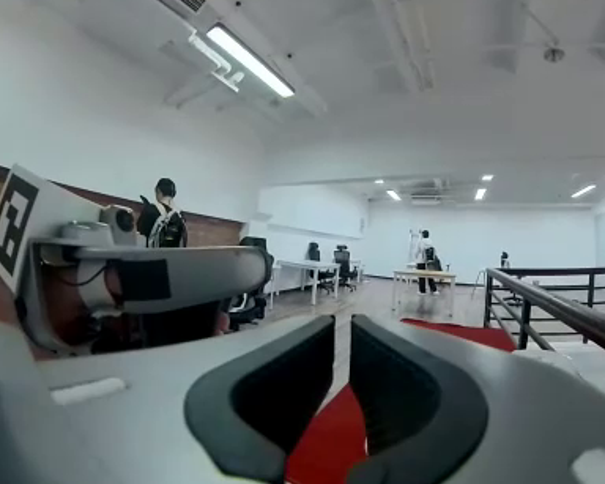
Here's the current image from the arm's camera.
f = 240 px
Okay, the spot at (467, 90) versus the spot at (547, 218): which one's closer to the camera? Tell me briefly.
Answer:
Should be the spot at (467, 90).
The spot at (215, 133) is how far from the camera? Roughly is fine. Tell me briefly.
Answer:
Around 3.1 metres.
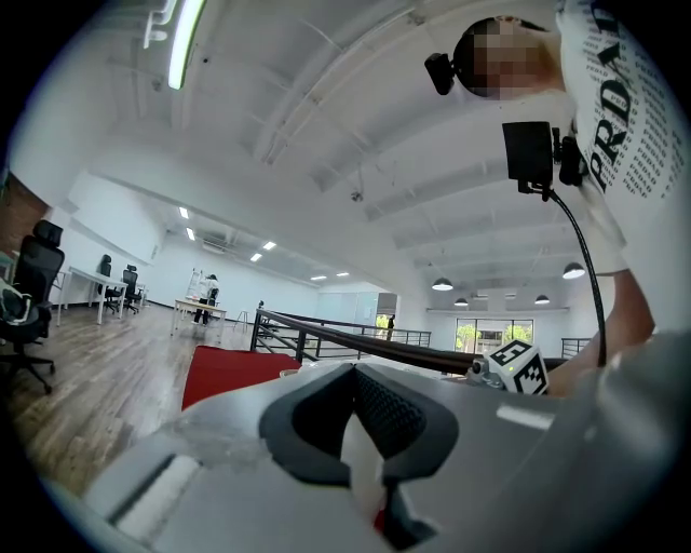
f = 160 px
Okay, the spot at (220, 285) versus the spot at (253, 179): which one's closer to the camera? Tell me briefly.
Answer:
Should be the spot at (253, 179).
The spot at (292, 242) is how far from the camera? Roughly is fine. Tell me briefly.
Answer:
Around 2.6 metres.
